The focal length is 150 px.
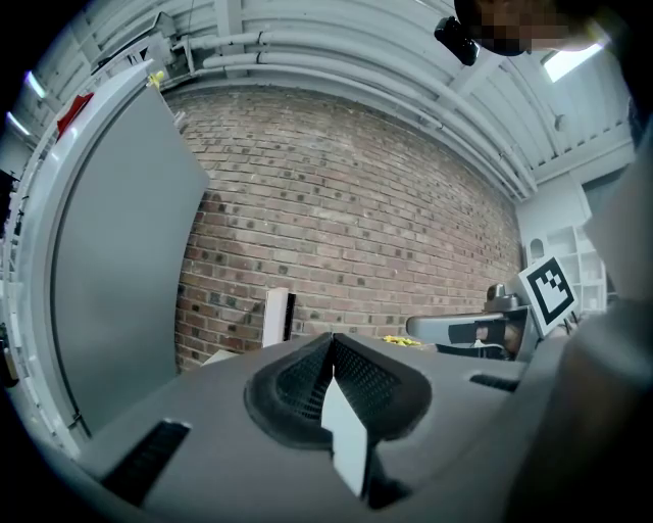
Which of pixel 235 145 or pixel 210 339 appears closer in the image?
pixel 210 339

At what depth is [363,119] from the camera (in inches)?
34.57

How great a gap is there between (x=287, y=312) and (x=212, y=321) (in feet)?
1.119

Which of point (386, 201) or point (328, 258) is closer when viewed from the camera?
point (328, 258)

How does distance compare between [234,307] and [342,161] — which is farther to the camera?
[342,161]

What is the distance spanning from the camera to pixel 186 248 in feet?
1.853

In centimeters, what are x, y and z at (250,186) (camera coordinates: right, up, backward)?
(-37.8, 35.3, -66.3)

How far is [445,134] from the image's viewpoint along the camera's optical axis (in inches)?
40.68

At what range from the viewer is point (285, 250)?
2.169 feet

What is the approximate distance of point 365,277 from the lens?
722 mm

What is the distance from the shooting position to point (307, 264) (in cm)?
67.4

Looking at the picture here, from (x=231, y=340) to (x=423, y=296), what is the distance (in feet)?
3.282

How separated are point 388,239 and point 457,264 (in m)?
0.593

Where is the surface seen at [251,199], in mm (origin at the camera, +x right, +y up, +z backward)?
(-361, 280, -657)

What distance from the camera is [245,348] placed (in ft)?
1.869

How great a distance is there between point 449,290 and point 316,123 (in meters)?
1.363

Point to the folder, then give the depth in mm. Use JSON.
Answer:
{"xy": [273, 318], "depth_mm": 384}

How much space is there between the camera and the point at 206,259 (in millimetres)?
583
